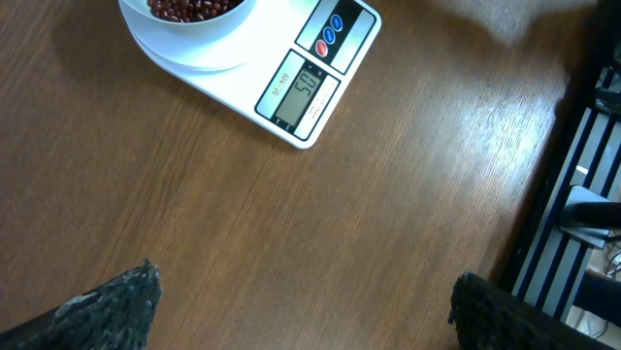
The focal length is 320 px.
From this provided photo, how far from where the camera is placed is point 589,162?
30.7 centimetres

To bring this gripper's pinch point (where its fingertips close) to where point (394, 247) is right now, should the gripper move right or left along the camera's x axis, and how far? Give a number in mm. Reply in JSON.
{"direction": "right", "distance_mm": 81}

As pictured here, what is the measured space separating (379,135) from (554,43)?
219mm

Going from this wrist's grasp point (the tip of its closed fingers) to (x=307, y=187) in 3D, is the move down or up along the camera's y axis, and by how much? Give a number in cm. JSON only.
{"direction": "up", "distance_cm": 2.3}

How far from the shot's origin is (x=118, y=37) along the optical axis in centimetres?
29.7

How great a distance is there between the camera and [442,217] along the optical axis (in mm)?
310

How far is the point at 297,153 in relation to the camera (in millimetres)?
303

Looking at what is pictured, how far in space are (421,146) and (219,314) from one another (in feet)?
0.820

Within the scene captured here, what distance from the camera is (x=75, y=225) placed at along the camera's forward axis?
0.283 m

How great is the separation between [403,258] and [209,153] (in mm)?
211

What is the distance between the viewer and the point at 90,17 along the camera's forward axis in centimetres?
29.7

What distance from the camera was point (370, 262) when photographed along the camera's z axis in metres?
0.302

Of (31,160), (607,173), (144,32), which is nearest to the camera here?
(144,32)

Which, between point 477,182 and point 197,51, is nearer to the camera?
point 197,51

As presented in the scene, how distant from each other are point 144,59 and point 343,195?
9.07 inches

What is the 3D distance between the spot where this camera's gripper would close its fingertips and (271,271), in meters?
0.209

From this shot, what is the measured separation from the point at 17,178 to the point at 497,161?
17.98 inches

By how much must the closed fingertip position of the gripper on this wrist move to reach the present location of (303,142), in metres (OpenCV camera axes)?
(-0.006, -0.064, 0.192)

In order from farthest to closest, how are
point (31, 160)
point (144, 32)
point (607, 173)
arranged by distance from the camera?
1. point (607, 173)
2. point (31, 160)
3. point (144, 32)

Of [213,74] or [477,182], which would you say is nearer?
[213,74]

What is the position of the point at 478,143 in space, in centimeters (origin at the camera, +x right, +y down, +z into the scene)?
(17.0, -3.3, 31.9)

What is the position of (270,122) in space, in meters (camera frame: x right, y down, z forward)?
(-0.037, -0.047, 0.283)

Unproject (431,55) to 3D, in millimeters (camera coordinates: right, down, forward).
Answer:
(123, -122, 320)

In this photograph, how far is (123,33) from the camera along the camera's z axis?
0.298m

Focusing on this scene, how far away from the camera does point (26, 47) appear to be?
29.1 cm

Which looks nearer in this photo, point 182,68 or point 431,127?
point 182,68

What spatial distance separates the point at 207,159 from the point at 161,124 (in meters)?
0.054
